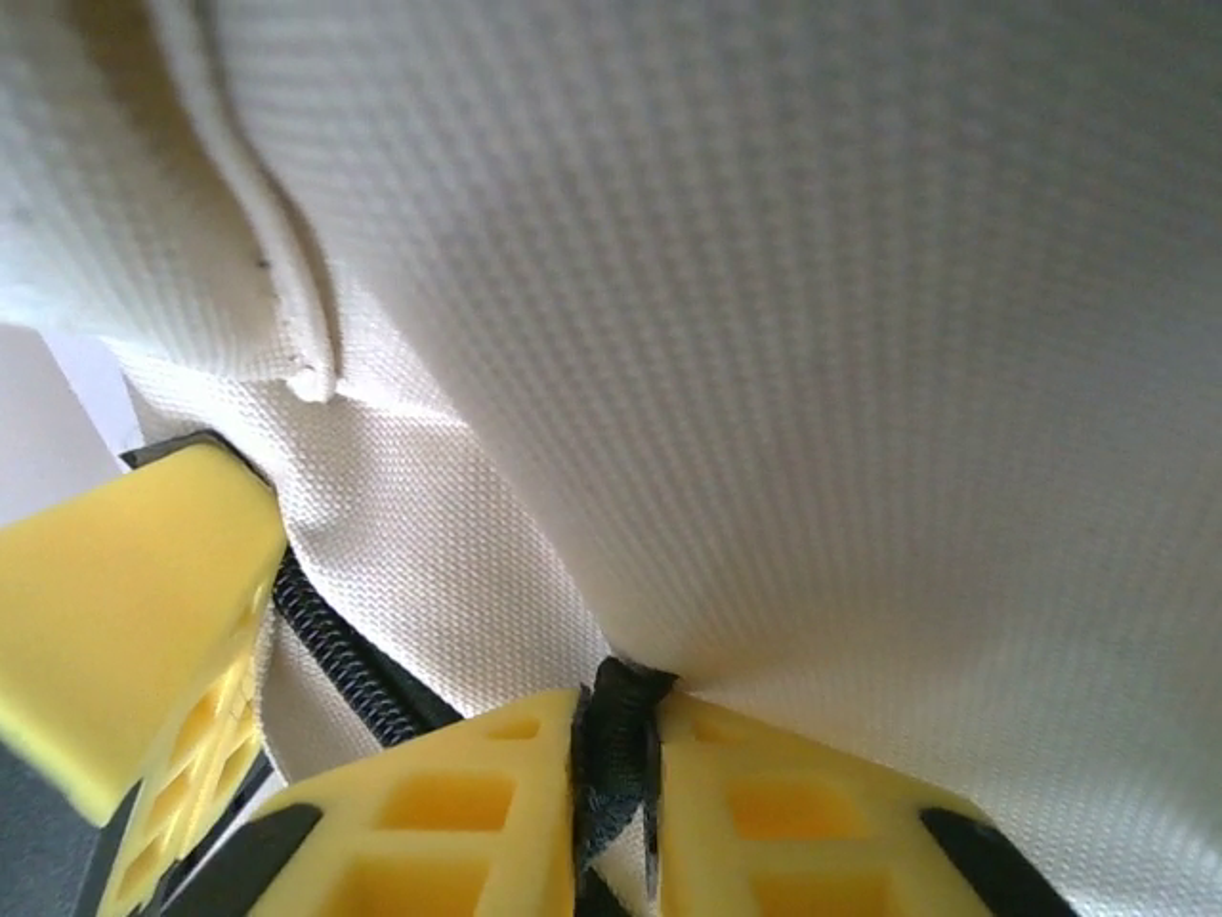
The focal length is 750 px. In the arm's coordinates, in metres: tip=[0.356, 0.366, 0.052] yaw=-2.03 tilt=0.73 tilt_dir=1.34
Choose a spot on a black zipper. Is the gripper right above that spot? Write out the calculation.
Black zipper: at (354, 669)
Spot straight below the gripper: (617, 727)
Gap right in the image ≈ -0.028 m
Gap up in the image ≈ 0.005 m
Image right, in the arm's axes = (cos(yaw), sin(yaw)) = (cos(-2.03), sin(-2.03)) = (-0.443, -0.896)
Image up, in the arm's axes = (-sin(yaw), cos(yaw)) = (0.896, -0.443)
Move = gap right · image right + gap up · image up = -0.028 · (-0.443, -0.896) + 0.005 · (0.896, -0.443) = (0.017, 0.023) m
Goal = tip + move = (0.356, 0.366) + (0.017, 0.023) = (0.373, 0.389) m
Length of the move = √(0.017² + 0.023²) = 0.029 m
Lined up (within 0.02 m)? 0.029 ≥ 0.02, so no
